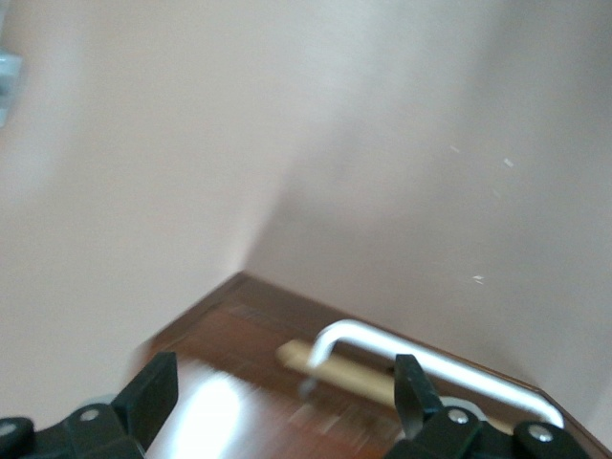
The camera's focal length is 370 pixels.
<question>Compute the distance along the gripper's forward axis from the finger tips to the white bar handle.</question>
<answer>9.8 centimeters</answer>
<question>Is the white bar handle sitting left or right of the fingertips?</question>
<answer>right</answer>
